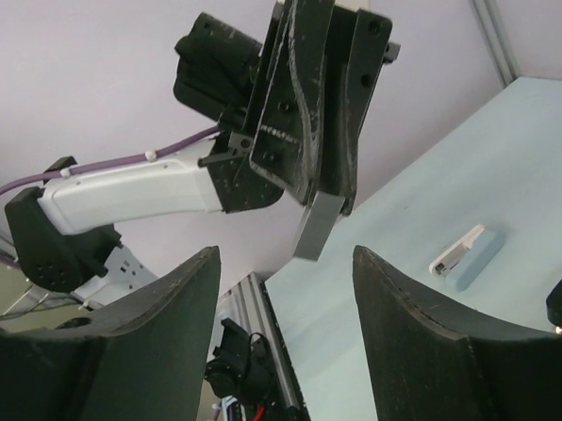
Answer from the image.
The camera is separated from point (330, 260) by 73cm.
The range from the camera to point (93, 239) is 41cm.
Relative to the camera, point (182, 279) sits at a depth of 10cm.
Point (93, 239) and point (330, 260) sit about 45cm from each other.
Point (41, 105) has a depth from the camera of 65cm.
